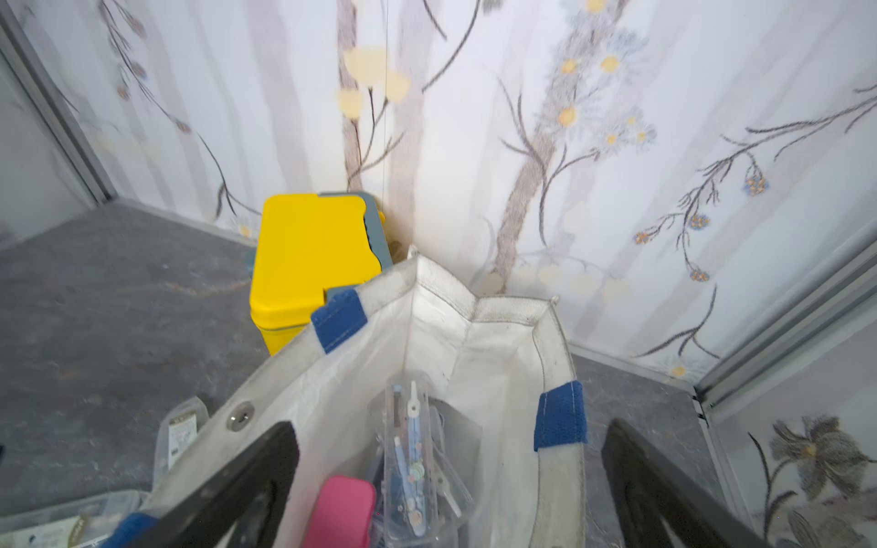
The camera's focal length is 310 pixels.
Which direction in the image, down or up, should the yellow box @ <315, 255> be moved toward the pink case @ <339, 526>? down
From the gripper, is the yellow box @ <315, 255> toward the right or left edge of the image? left
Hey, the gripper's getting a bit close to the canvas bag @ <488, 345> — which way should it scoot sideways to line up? right
